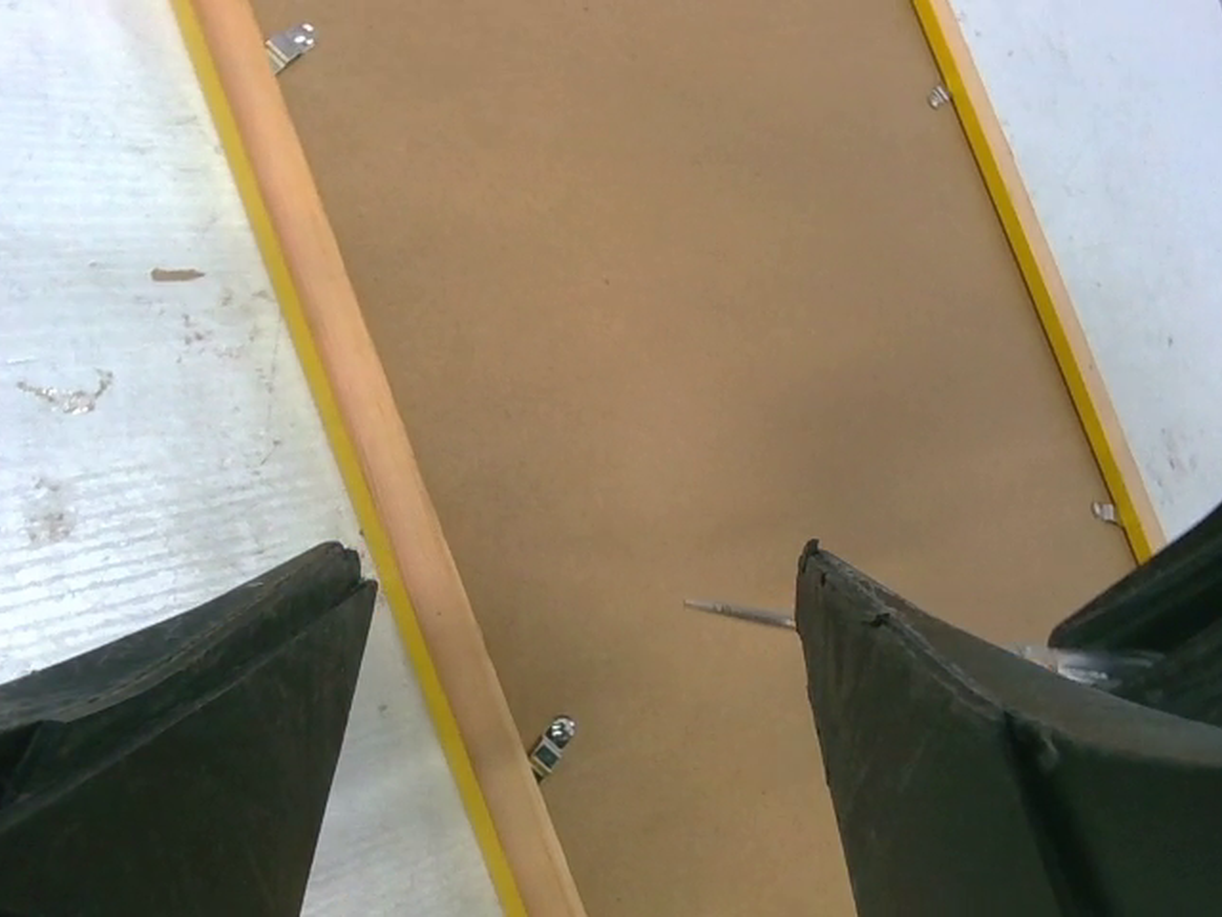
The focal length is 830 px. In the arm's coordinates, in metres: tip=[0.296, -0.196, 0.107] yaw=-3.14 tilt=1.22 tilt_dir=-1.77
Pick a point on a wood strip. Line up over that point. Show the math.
Wood strip: pixel (505, 793)
Where the gripper would land: (433, 608)
Gap right in the image ≈ 0.025 m
Gap up in the image ≈ -0.047 m
Image right, in the arm's axes = (cos(yaw), sin(yaw)) = (cos(-3.14), sin(-3.14)) = (-1.000, -0.002)
Image up, in the arm's axes = (-sin(yaw), cos(yaw)) = (0.002, -1.000)
Move = gap right × image right + gap up × image up = 0.025 × (-1.000, -0.002) + (-0.047) × (0.002, -1.000) = (-0.025, 0.047) m
New position = tip + move = (0.296, -0.196) + (-0.025, 0.047) = (0.271, -0.149) m
Distance to move = √((-0.025)² + 0.047²) = 0.053 m
Lined up already (within 0.02 m)? 0.053 ≥ 0.02, so no
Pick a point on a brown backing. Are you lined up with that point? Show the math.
Brown backing: pixel (707, 333)
Where the gripper would land: (433, 608)
Gap right in the image ≈ 0.091 m
Gap up in the image ≈ 0.101 m
Image right, in the arm's axes = (cos(yaw), sin(yaw)) = (cos(-3.14), sin(-3.14)) = (-1.000, -0.002)
Image up, in the arm's axes = (-sin(yaw), cos(yaw)) = (0.002, -1.000)
Move = gap right × image right + gap up × image up = 0.091 × (-1.000, -0.002) + 0.101 × (0.002, -1.000) = (-0.091, -0.101) m
New position = tip + move = (0.296, -0.196) + (-0.091, -0.101) = (0.205, -0.297) m
Distance to move = √((-0.091)² + (-0.101)²) = 0.136 m
Lined up (within 0.02 m)? 0.136 ≥ 0.02, so no
